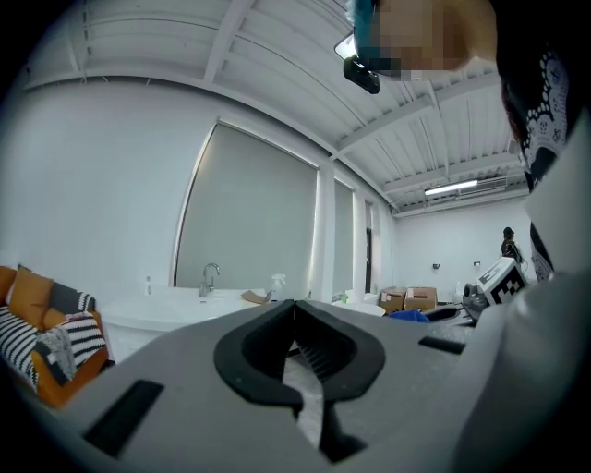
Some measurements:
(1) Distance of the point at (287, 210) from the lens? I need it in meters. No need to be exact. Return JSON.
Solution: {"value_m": 1.7}
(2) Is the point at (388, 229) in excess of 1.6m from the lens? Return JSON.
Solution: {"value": true}
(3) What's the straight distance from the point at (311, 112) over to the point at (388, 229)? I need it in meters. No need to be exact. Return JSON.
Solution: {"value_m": 3.2}
